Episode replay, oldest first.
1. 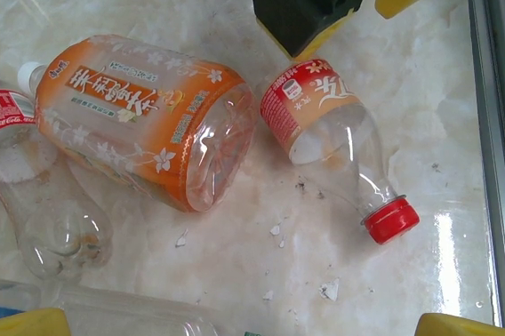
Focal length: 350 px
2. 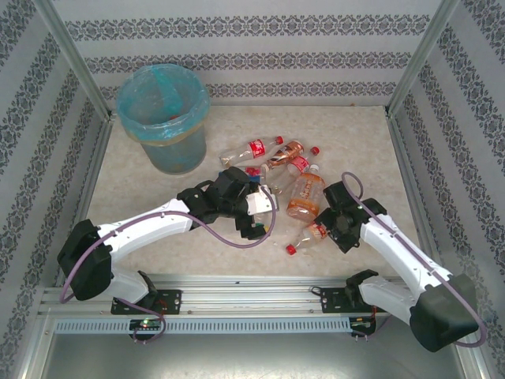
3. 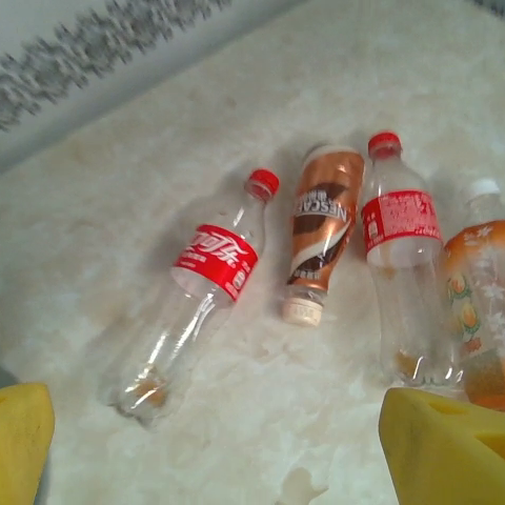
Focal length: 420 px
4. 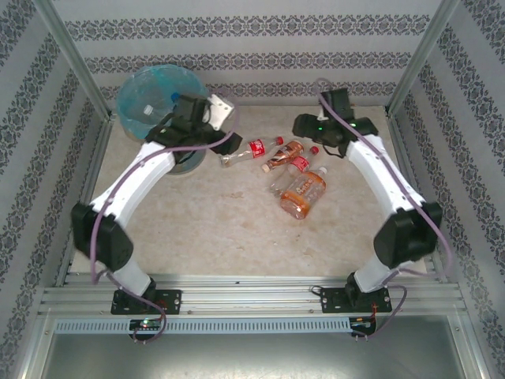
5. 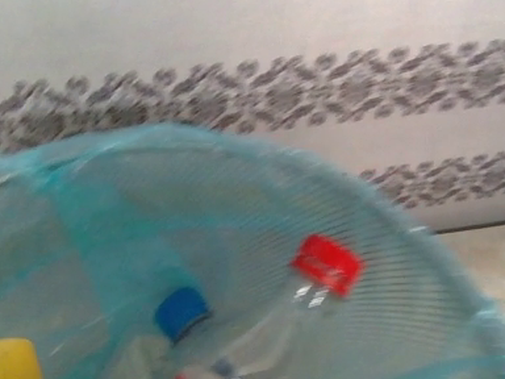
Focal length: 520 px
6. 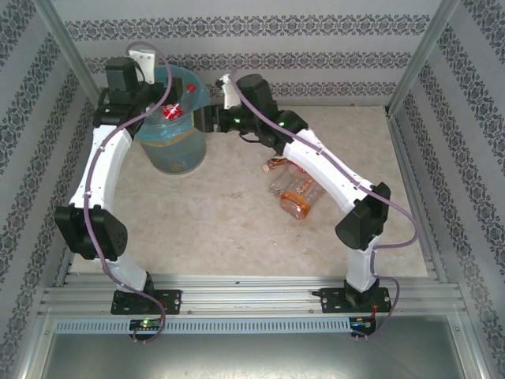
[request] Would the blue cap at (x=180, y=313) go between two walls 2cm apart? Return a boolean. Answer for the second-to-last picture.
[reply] False
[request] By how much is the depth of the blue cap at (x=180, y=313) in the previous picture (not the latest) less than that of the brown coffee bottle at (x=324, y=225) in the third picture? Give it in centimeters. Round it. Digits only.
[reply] 5
